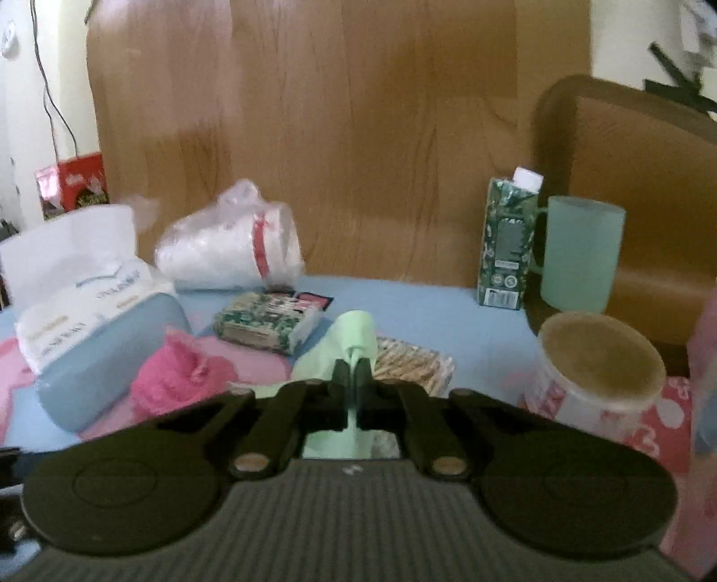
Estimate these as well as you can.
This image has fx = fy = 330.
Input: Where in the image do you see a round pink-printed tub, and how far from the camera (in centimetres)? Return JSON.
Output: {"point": [596, 372], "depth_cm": 12.7}
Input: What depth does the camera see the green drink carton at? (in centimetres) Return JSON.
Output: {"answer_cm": 27.3}
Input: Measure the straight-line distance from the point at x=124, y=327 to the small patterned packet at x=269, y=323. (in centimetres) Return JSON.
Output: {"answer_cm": 11.1}
